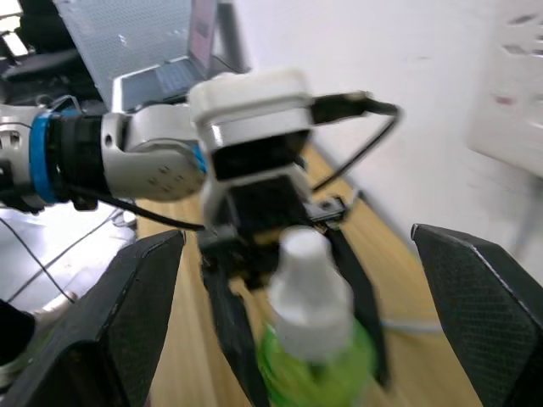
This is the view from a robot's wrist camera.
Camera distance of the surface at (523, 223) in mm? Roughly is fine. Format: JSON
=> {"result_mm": 239}
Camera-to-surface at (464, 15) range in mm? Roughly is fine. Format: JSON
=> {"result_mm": 233}
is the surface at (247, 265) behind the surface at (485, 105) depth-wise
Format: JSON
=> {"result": false}
